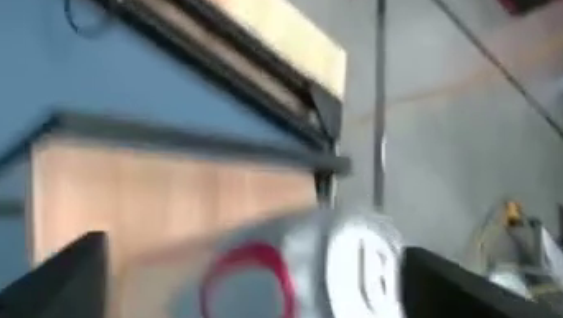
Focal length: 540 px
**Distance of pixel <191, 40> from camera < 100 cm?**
Yes

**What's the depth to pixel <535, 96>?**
Approximately 409.9 cm

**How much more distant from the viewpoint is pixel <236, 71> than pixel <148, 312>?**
Approximately 32.7 cm

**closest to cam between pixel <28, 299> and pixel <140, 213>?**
Pixel <28, 299>

